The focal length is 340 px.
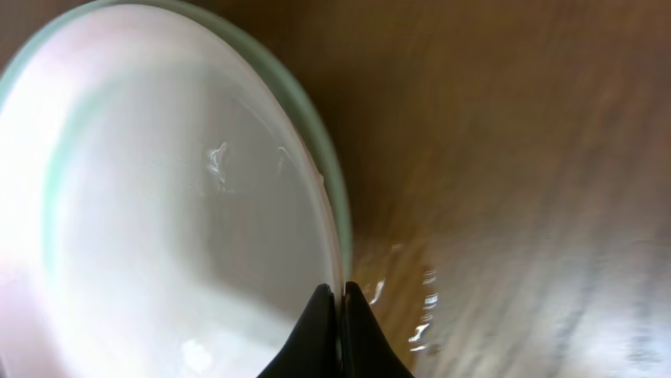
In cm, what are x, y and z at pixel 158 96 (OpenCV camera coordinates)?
(-7.4, -3.9, 14.4)

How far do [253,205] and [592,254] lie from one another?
12.7cm

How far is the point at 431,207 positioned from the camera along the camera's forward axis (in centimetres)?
13.3

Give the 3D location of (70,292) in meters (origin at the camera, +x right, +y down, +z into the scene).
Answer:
(-0.127, 0.051, 0.163)

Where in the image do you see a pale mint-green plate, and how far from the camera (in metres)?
(332, 183), 0.141 metres

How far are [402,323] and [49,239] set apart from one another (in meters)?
0.171

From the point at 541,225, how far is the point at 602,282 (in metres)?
0.028

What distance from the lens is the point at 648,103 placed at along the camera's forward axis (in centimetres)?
11.1

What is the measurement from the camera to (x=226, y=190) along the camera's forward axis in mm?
141

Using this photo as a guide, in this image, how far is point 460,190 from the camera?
0.130 metres

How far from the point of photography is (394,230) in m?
0.138

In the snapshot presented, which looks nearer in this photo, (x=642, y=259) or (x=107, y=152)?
(x=642, y=259)

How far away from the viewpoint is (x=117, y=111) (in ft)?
0.491

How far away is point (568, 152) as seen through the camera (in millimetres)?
119

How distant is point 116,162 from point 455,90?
0.148 m

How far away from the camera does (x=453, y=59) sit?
0.126 metres

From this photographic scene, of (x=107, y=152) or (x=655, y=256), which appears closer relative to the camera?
(x=655, y=256)
